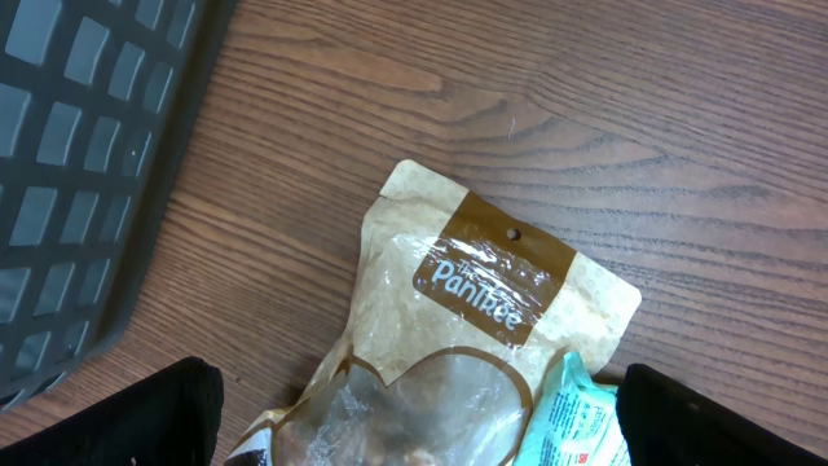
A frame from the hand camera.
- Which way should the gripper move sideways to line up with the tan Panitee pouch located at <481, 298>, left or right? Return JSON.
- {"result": "right"}
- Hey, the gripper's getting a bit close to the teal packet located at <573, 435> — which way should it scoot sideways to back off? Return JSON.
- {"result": "left"}
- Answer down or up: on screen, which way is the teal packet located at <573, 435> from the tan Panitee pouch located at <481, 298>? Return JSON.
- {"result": "down"}
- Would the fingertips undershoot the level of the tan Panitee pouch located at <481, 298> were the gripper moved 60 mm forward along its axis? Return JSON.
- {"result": true}
